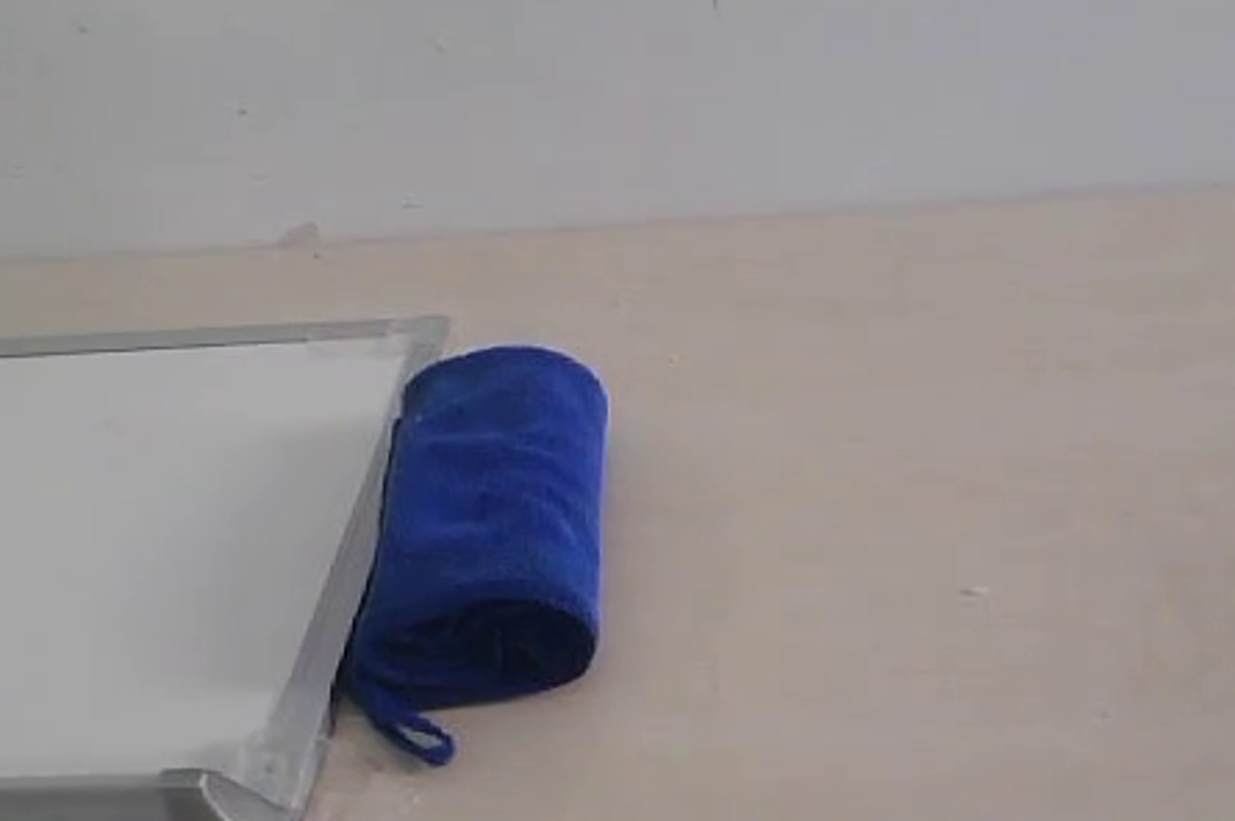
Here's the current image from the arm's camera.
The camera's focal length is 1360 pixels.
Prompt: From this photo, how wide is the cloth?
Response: 6.9 cm.

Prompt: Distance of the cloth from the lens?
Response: 39.9 cm.

